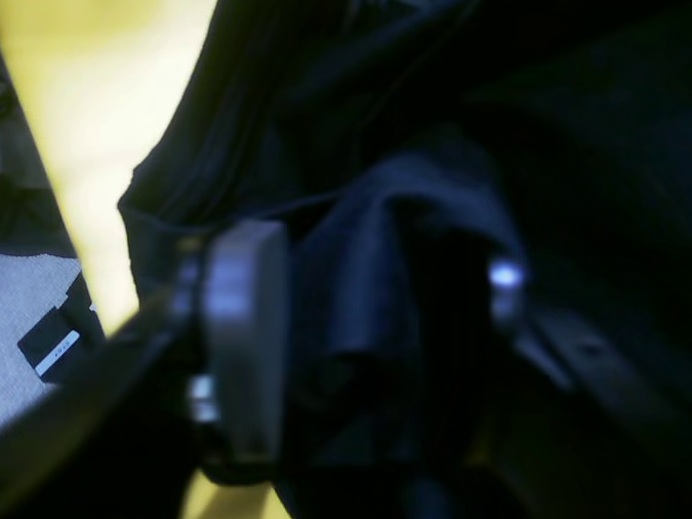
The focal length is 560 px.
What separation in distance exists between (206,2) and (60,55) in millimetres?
63

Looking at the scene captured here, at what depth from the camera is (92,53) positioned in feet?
0.758

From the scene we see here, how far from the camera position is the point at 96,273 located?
209 mm

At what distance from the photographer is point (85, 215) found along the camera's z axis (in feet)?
0.704

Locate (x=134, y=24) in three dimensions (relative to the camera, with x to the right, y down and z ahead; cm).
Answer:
(-8.5, -9.5, 23.2)

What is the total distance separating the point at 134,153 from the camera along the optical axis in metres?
0.218

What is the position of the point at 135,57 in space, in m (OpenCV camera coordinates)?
(-0.083, -0.080, 0.228)

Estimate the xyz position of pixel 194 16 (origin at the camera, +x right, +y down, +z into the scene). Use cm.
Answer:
(-6.0, -9.7, 22.9)

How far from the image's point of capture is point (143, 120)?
22.1 cm

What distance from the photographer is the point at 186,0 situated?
23.2cm

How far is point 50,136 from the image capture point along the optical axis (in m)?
0.225

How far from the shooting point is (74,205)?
8.52 inches

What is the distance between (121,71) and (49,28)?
0.130 feet

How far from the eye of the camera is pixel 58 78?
0.230 m
